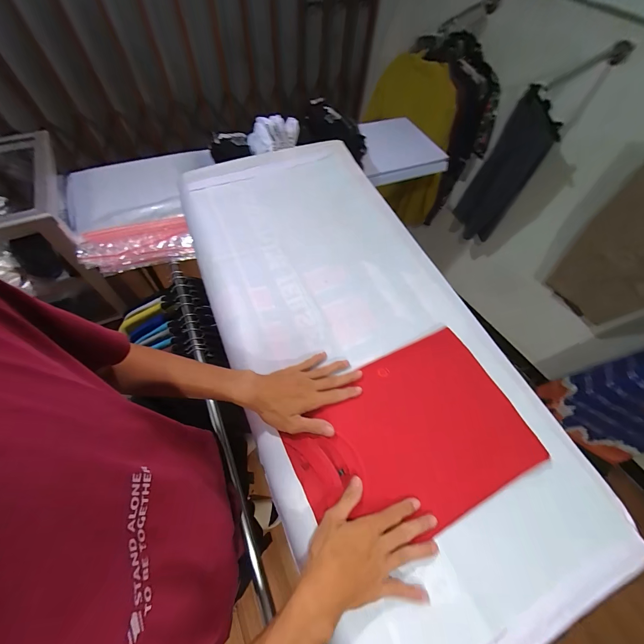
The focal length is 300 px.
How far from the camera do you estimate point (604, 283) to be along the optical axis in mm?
1128

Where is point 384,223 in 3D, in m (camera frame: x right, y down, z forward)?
(0.139, -0.220, 0.668)

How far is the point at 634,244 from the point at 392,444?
1181 millimetres

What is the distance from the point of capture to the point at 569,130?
112.1 cm

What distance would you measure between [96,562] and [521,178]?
1.50 m

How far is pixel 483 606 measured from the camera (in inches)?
14.68

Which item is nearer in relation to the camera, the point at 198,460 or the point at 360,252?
the point at 198,460

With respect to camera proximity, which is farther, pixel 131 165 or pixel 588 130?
pixel 588 130

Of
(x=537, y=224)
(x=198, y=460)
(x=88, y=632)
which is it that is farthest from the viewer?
(x=537, y=224)

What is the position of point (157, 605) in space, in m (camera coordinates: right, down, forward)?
(-0.126, 0.217, 0.229)

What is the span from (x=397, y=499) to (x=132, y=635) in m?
0.33

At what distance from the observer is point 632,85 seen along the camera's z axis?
0.97 meters

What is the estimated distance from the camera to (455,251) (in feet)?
5.41

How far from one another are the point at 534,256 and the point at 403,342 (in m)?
1.28

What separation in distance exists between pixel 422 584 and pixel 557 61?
1.62 m

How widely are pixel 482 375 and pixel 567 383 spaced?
3.391 feet

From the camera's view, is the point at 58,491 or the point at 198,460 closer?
the point at 58,491

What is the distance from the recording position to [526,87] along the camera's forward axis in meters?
1.14

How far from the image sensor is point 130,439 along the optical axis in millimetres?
269

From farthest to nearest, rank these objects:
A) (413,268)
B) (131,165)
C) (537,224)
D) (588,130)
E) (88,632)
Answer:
(537,224), (588,130), (131,165), (413,268), (88,632)

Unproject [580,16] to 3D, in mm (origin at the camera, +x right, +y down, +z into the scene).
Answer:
(871, -1029, 1006)

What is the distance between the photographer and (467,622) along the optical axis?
362 millimetres

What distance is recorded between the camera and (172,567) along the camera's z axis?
0.26 metres
